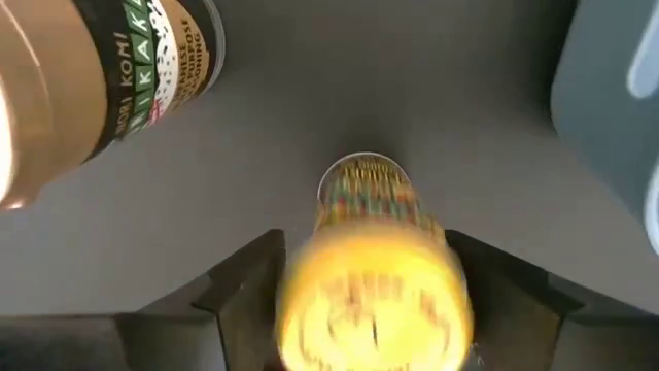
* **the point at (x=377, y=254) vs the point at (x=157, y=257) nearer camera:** the point at (x=377, y=254)
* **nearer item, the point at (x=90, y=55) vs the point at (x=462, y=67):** the point at (x=90, y=55)
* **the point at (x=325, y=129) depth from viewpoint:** 17 centimeters
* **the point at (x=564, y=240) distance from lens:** 19 centimeters
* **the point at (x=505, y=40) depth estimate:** 15 centimeters
